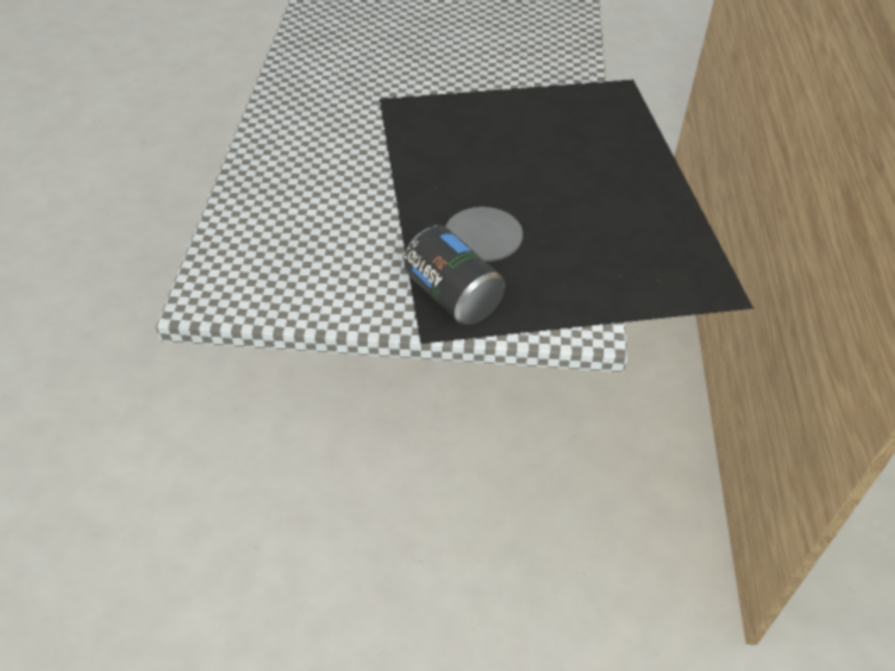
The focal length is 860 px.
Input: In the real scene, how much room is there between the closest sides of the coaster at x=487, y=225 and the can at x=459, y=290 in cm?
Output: 2.4 centimetres.
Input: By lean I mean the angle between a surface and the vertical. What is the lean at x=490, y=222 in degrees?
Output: 90 deg.
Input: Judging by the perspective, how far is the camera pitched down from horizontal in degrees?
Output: 49 deg.
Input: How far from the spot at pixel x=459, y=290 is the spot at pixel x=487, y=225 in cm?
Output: 19.1 centimetres.
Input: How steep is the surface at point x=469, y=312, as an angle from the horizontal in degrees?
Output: 90 deg.
